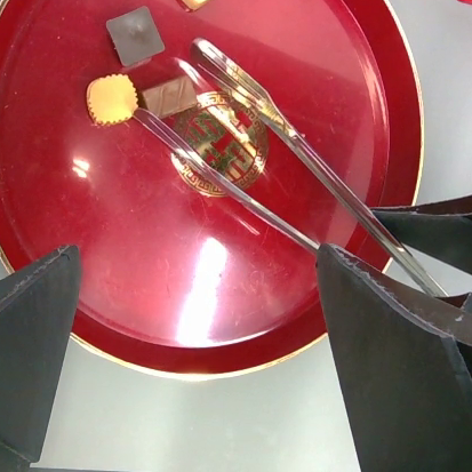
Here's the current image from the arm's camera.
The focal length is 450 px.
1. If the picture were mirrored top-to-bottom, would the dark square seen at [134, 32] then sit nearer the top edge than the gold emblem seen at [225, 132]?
no
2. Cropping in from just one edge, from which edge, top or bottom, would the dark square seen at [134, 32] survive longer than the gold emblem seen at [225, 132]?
bottom
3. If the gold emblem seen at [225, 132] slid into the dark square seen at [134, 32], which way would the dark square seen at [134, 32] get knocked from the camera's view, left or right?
left
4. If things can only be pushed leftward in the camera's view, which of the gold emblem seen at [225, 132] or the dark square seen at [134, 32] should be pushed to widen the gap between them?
the dark square
